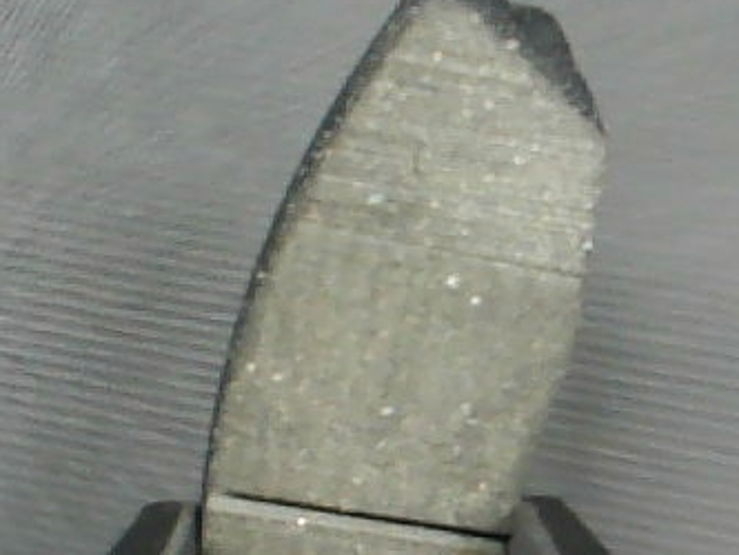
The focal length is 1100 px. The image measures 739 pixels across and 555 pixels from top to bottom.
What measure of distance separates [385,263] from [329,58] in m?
0.098

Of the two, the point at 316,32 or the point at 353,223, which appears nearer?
the point at 353,223

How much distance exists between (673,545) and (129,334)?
0.101m

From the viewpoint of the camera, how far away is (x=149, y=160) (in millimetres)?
199

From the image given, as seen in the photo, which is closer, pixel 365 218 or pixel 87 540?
pixel 365 218

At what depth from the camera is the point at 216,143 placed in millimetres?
199

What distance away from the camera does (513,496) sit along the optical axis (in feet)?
0.372

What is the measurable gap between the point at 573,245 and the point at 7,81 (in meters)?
0.130

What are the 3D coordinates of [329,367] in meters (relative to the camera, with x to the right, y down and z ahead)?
(-0.004, 0.009, 0.111)

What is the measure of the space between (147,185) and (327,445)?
100 millimetres

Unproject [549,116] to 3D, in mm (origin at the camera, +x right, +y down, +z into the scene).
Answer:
(18, -16, 109)

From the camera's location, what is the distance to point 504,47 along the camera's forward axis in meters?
0.109

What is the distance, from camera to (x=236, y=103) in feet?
0.655

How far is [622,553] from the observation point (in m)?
0.187

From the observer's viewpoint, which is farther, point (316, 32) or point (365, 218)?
point (316, 32)

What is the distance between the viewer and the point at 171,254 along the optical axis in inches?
7.73

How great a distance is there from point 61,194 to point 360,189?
0.105m

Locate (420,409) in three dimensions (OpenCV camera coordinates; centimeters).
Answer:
(0.5, 1.3, 11.1)

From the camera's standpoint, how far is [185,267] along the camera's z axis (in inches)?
7.71

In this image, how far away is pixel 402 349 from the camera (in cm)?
11.1

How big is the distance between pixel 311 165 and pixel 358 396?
0.94 inches
